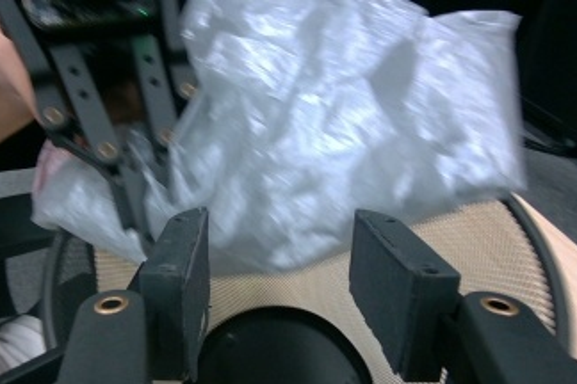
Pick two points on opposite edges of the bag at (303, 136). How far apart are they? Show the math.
Real size ~ 12.3 cm
Edge pixels: (175, 136), (519, 136)
Size in pixels = 519 - 175 = 344 px
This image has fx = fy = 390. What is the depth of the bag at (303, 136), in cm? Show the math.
Depth = focal length * real size / size in pixels = 390 * 12.3 / 344 = 13.9 cm
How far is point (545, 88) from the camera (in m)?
1.467
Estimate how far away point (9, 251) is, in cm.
45.3
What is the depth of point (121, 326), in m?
0.063
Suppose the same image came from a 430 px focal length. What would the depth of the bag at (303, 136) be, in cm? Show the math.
Depth = focal length * real size / size in pixels = 430 * 12.3 / 344 = 15.4 cm
